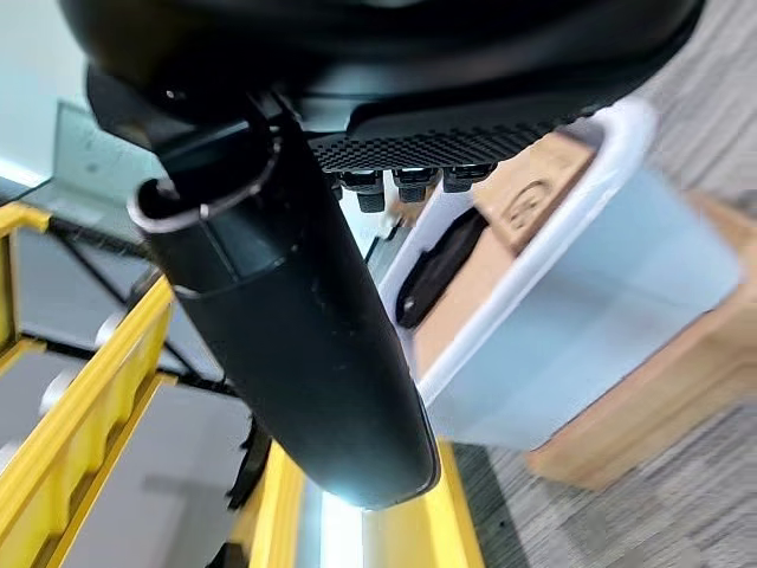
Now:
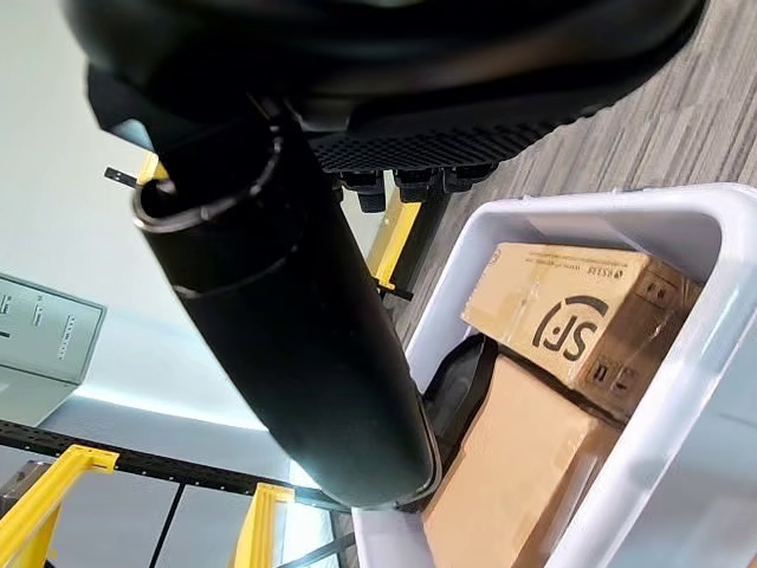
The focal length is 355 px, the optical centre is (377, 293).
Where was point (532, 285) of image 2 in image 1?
[516, 167]
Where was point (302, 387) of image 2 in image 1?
on the gripper
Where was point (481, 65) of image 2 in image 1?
on the gripper
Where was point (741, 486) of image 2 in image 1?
[591, 310]
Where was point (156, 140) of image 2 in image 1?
on the gripper
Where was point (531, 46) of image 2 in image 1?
on the gripper
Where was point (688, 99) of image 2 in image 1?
out of view
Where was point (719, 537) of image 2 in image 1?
[575, 338]
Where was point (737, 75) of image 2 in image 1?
out of view
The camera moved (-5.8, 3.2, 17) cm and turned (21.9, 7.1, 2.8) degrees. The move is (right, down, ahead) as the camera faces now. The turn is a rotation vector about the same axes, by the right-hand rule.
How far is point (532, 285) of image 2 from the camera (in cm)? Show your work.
Same point in image 1: (516, 167)
Lens distortion: small
With the camera's turn undone = (516, 167) rotated by (-21.9, -7.1, -2.8) degrees = (458, 305)
Parallax in x = 458 - 532 = -74 px
Pixels from centre = 458 - 377 = 81 px
Depth = (focal length * move right - pixels from centre * move ahead) / parallax = (355 * (-5.8) - 81 * 17) / (-74) = (-2059 - 1377) / (-74) = -3436 / (-74) = 46.4 cm
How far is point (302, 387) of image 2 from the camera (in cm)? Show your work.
Same point in image 1: it moves with the camera, so can't triangulate
Estimated depth ≈ 5.9 cm
